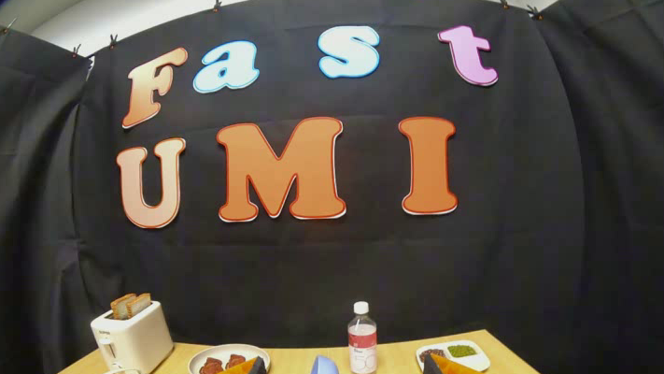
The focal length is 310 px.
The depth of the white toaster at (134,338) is 48.0 centimeters.
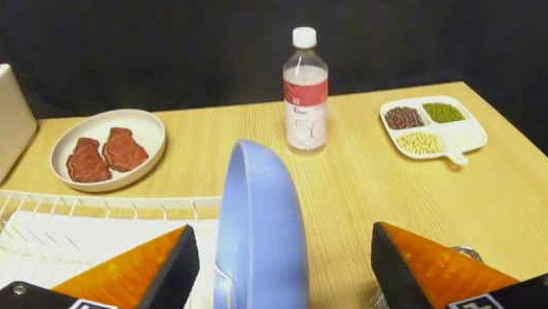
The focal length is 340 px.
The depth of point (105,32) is 56.5 centimeters.
